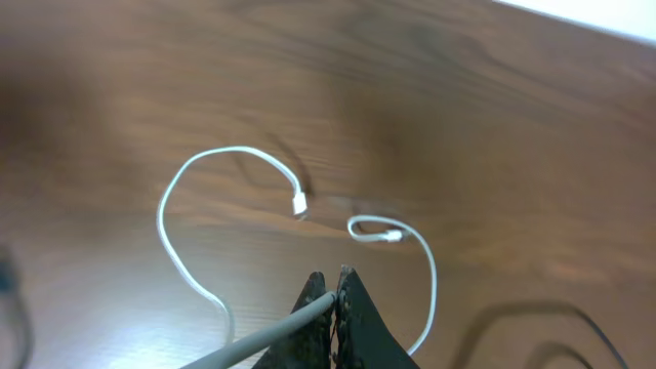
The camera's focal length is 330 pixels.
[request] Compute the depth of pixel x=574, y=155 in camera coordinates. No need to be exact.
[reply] about 43 cm
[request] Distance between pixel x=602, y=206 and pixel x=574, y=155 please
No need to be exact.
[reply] about 7 cm
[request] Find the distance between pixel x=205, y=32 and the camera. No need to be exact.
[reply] about 37 cm
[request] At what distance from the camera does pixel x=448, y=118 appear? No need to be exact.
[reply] about 41 cm
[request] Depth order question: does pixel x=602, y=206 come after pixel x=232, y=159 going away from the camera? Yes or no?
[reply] yes
